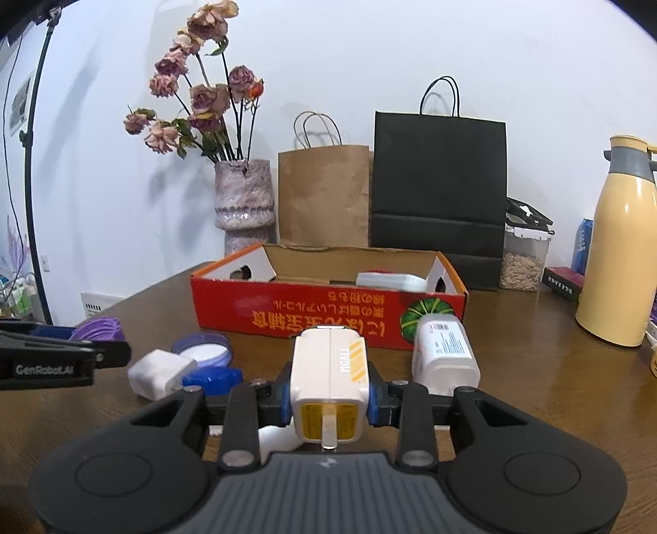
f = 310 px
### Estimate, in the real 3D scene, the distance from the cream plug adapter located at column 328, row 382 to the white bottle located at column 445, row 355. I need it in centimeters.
About 11.6 centimeters

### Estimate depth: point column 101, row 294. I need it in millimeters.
About 950 millimeters

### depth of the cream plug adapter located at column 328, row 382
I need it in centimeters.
About 11.2 centimeters

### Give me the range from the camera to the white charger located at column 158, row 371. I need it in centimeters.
About 22.9 centimeters

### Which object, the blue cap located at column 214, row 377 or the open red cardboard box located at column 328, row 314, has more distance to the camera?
The open red cardboard box

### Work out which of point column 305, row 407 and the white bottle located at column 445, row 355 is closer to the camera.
Point column 305, row 407

